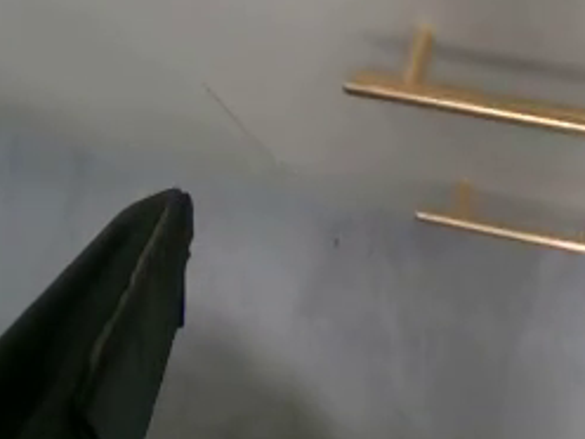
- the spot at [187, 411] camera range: 76 cm
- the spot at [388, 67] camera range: 35 cm
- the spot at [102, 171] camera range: 86 cm
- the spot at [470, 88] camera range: 35 cm
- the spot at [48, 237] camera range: 86 cm
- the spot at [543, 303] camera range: 69 cm
